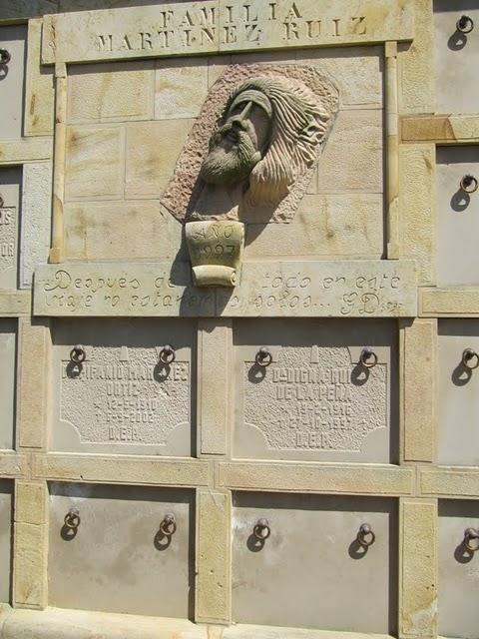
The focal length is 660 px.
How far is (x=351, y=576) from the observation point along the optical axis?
487cm

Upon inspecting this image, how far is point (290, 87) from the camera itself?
4984 mm

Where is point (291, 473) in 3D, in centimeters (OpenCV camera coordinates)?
(39, 114, 490)

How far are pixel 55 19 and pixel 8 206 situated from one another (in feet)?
5.05

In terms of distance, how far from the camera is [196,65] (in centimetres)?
518

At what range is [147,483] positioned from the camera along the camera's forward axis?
507 cm

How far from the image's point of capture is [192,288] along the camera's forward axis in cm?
506

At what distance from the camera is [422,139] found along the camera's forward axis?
485 centimetres

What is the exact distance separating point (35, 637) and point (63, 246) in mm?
2999

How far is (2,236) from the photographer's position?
215 inches

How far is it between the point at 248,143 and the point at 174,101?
2.56 feet

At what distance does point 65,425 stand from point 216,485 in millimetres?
1315

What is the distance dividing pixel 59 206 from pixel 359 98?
2464 millimetres

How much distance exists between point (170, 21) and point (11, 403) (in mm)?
3283

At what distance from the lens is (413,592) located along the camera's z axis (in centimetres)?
473

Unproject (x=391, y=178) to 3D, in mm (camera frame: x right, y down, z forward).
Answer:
(1109, -1029, 4832)

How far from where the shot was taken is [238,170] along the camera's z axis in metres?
4.90

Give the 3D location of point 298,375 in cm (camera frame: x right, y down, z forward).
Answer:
(45, 43, 501)
